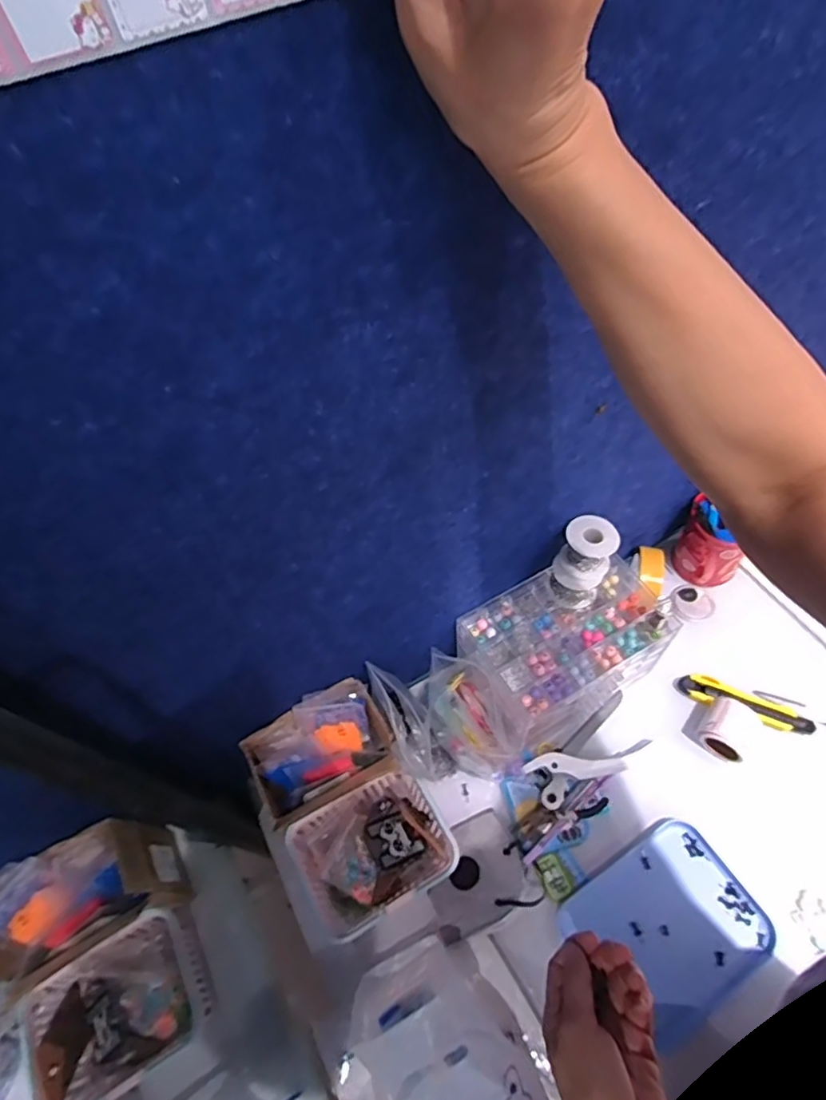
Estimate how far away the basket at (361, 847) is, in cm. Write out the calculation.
Edge pixels: (308, 894), (440, 817)
Actual size across the view ≈ 16.7 cm
Size in pixels = √((440 − 308)² + (894 − 817)²) = 153 px
Focal length ≈ 600 px
Distance = focal length × actual size / size in pixels = 600 × 16.7 / 153 = 65.5 cm
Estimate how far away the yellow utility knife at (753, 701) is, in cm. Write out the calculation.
Edge pixels: (676, 680), (817, 729)
Actual size across the view ≈ 18.6 cm
Size in pixels = √((817 − 676)² + (729 − 680)²) = 149 px
Distance = focal length × actual size / size in pixels = 600 × 18.6 / 149 = 74.9 cm
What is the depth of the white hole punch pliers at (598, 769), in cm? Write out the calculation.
Edge pixels: (521, 772), (622, 695)
Actual size across the view ≈ 15.3 cm
Size in pixels = √((622 − 521)² + (772 − 695)²) = 127 px
Distance = focal length × actual size / size in pixels = 600 × 15.3 / 127 = 72.3 cm
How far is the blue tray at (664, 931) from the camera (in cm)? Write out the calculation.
Edge pixels: (611, 862), (727, 998)
Actual size across the view ≈ 19.0 cm
Size in pixels = √((727 − 611)² + (998 − 862)²) = 179 px
Distance = focal length × actual size / size in pixels = 600 × 19.0 / 179 = 63.7 cm
